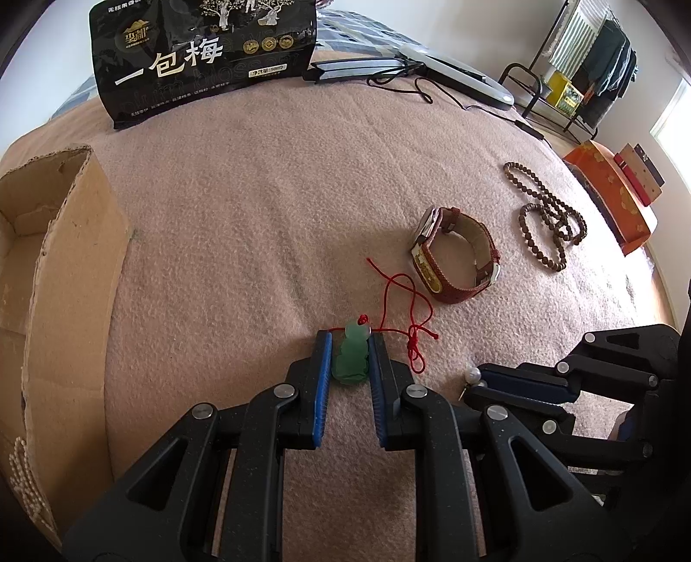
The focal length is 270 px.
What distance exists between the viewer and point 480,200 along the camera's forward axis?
19.1cm

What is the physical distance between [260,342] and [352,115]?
8.26 inches

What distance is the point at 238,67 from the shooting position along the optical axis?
0.640 feet

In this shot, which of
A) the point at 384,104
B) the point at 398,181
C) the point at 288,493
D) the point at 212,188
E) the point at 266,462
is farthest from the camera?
the point at 384,104

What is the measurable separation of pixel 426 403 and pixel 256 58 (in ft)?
1.02

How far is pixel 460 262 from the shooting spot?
6.19 inches

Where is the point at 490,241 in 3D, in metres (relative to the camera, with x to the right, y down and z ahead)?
(0.090, -0.019, 0.148)

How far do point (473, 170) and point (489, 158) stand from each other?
54mm

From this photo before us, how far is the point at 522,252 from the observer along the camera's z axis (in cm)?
17.6

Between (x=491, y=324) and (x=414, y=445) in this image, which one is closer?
(x=414, y=445)

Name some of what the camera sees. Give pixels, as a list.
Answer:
- clothes rack [578, 56]
- black snack bag [207, 60]
- ring light [453, 73]

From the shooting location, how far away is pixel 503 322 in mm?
142

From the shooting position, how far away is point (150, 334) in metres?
0.10

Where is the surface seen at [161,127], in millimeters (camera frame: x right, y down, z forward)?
(-166, -130, 169)

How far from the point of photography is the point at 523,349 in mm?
137

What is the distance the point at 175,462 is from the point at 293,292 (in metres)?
0.09

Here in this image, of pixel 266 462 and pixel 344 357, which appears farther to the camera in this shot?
pixel 344 357

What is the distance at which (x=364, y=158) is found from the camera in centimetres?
18.4
